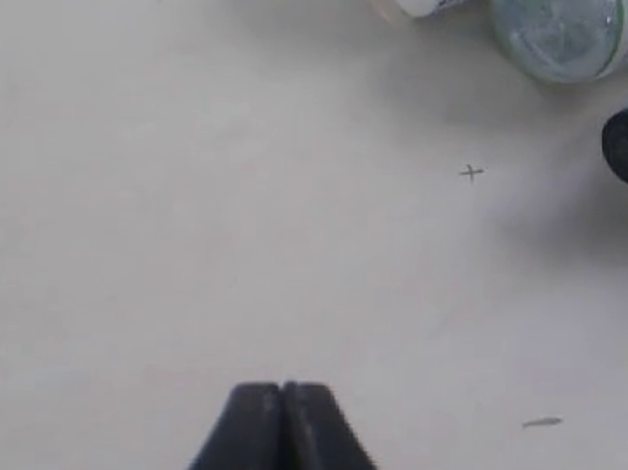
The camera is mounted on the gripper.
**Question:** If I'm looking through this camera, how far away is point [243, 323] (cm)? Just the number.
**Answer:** 29.4

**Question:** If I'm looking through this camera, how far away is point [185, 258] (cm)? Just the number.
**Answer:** 30.6

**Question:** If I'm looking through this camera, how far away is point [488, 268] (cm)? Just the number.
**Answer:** 31.9

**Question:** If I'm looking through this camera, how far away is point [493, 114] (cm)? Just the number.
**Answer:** 36.5

